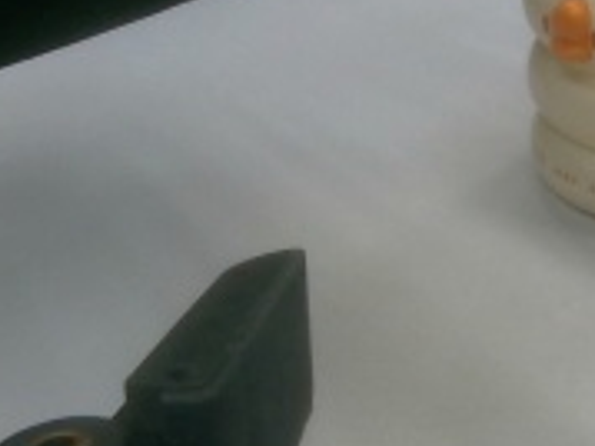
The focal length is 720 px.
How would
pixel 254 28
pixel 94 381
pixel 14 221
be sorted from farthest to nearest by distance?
pixel 254 28
pixel 14 221
pixel 94 381

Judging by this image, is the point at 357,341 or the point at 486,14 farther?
the point at 486,14

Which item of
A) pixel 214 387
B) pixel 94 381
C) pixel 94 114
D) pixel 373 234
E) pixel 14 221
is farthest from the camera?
pixel 94 114

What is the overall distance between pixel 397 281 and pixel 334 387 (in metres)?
0.055

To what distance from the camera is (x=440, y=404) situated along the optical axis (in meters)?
0.231

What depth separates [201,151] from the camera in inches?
15.65

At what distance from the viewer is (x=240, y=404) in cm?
7.6

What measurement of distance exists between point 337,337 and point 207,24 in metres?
0.332

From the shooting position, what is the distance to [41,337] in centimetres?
30.9

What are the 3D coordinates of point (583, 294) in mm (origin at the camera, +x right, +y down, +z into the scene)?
(105, 26, 252)

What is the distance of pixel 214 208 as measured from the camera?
13.91 inches

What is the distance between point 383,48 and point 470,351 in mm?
257

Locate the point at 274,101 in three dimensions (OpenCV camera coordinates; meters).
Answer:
(-0.011, -0.069, 0.426)

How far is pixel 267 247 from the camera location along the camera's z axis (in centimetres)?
31.9

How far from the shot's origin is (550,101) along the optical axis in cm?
26.7

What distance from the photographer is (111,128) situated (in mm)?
441

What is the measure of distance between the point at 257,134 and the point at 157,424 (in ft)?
1.095

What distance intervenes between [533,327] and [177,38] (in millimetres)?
363

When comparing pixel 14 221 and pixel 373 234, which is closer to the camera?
pixel 373 234

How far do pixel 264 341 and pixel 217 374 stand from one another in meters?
0.011

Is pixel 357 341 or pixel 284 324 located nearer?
pixel 284 324

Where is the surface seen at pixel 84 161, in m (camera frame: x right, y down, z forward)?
(-0.110, -0.032, 0.417)

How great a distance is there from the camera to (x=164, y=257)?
33.1 cm
